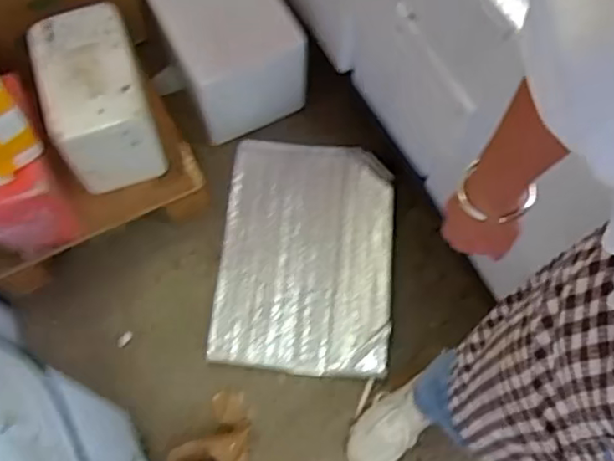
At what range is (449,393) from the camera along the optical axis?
30.34 inches

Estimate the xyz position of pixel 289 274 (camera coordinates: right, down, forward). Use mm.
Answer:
(-34, 87, 1255)

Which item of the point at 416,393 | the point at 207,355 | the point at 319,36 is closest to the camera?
the point at 416,393

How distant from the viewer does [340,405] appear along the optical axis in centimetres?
117.2

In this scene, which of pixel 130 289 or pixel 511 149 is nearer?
pixel 511 149

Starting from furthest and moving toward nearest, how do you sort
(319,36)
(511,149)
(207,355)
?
(319,36) > (207,355) > (511,149)

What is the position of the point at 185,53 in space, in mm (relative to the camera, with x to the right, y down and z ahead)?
(-239, -348, 1236)

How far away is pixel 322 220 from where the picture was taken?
130.1 cm

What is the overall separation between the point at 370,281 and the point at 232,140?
433mm

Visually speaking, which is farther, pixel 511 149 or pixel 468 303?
pixel 468 303

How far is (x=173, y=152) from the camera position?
46.46 inches

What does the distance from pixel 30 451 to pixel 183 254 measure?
2.405 ft

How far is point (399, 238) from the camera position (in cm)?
129.9

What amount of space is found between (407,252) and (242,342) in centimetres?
38.2

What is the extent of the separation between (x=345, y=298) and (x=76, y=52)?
66.6 centimetres

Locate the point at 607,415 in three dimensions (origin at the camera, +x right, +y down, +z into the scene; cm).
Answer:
(17.9, 11.0, 37.3)

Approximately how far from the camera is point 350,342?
118.3cm

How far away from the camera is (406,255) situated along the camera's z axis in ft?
4.195

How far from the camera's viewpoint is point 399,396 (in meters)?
1.099

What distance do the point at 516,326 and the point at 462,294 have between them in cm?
71.3

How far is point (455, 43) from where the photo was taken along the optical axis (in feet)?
2.822

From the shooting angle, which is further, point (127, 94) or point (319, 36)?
point (319, 36)

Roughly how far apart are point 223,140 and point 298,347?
0.483 m
